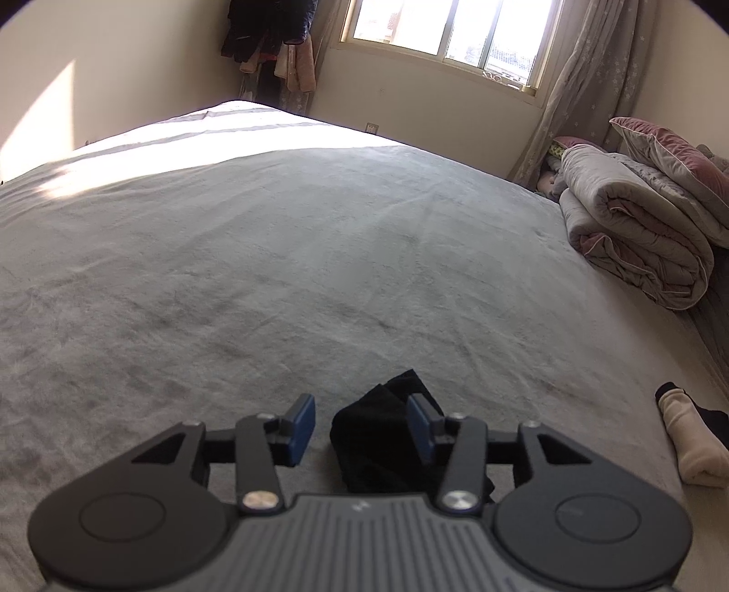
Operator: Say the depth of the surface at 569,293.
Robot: 562 mm or so.
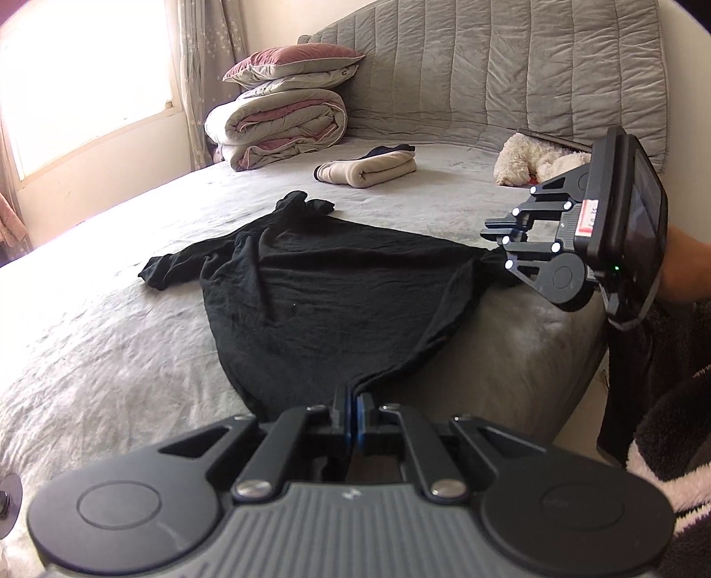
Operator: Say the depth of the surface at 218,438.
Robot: 85 mm or so.
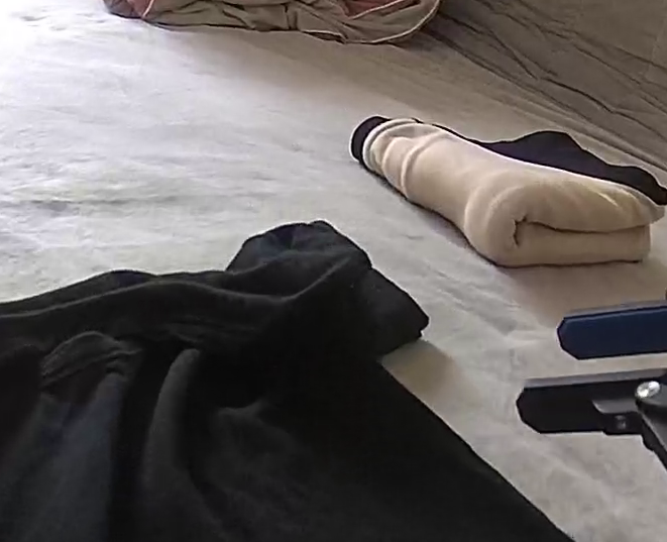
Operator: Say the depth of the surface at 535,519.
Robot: 268 mm or so.
